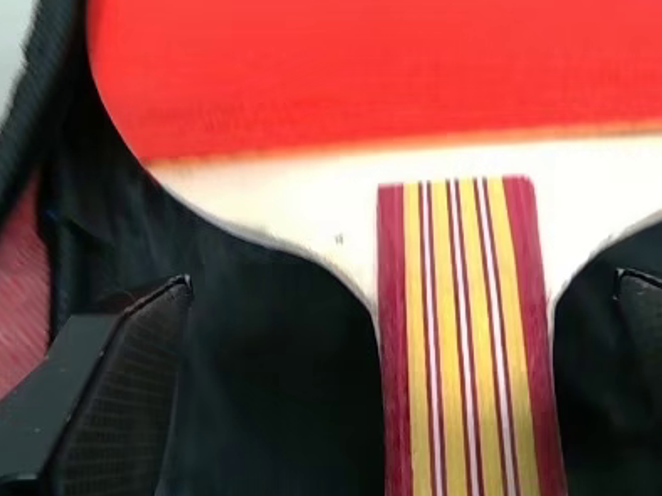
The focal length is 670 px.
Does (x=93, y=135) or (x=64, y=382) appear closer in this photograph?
(x=64, y=382)

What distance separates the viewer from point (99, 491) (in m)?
0.067

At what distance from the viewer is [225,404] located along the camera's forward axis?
0.122 meters

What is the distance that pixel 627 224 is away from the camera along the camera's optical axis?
0.107m

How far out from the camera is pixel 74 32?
0.454 feet

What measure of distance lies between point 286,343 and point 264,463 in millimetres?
22

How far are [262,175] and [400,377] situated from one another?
0.047 m

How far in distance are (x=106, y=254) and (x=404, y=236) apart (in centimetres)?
5.8

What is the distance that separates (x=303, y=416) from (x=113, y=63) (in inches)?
3.26

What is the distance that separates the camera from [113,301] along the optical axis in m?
0.086

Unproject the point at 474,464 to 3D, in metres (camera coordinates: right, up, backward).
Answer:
(0.020, -0.031, -0.094)

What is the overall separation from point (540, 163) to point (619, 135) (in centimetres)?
1.6

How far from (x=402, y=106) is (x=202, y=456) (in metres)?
0.074

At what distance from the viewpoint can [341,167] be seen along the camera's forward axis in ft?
0.404

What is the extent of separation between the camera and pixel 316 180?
0.123 m

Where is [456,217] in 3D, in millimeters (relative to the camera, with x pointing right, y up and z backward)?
(22, 5, -115)

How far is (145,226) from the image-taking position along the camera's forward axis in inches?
5.28

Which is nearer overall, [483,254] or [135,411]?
[135,411]

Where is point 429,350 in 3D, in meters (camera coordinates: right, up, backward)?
(0.015, -0.016, -0.103)

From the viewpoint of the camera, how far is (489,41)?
0.422 feet

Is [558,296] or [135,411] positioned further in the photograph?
[558,296]
